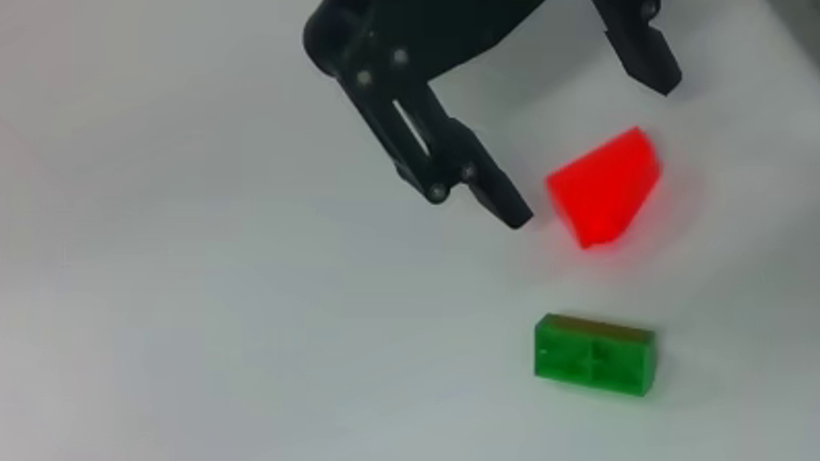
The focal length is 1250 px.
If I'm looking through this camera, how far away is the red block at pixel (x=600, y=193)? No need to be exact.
36 cm
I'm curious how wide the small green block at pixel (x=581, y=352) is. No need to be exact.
2 cm
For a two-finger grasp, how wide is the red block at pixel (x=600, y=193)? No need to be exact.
2 cm
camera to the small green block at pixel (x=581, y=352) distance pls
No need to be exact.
34 cm
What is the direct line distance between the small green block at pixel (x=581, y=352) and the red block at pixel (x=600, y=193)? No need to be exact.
5 cm
